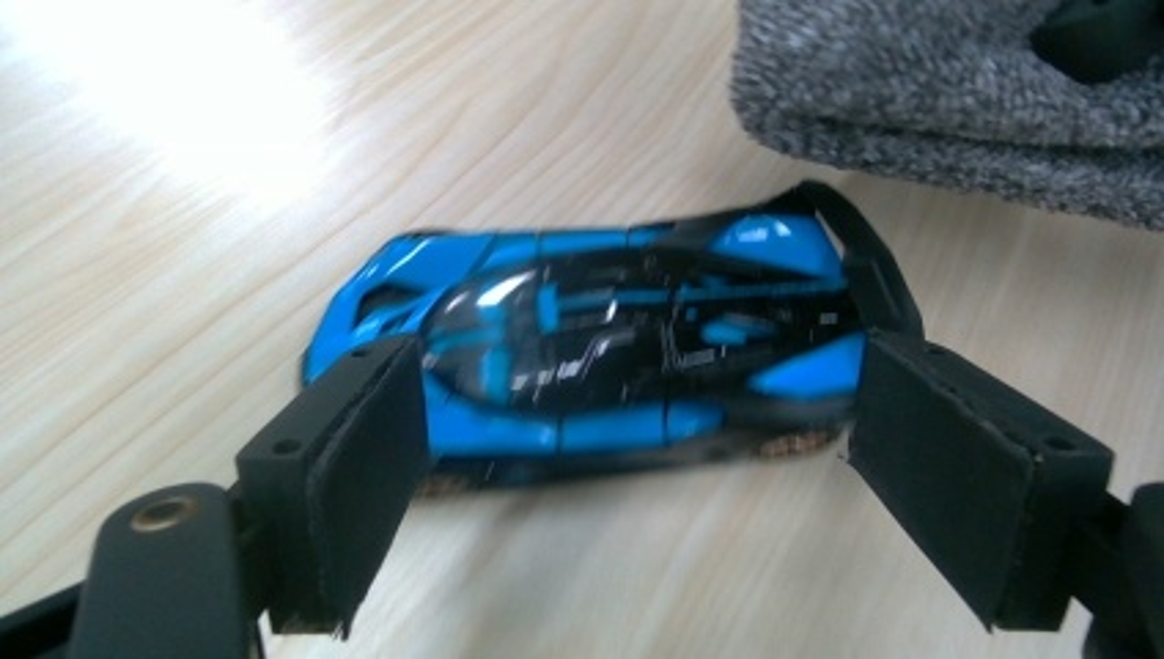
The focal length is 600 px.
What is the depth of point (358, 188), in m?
0.194
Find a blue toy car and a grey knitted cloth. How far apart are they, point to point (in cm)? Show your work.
Blue toy car: pixel (641, 347), depth ≈ 13.5 cm
Grey knitted cloth: pixel (890, 89), depth ≈ 12.0 cm
Offset in the image plane ≈ 7.2 cm
Depth offset = 13.5 − 12.0 = 1.5 cm
Total distance = √(offset in the image plane² + depth offset²) = √(7.2² + 1.5²) = 7.4 cm
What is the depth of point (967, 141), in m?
0.132
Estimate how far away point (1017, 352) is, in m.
0.177
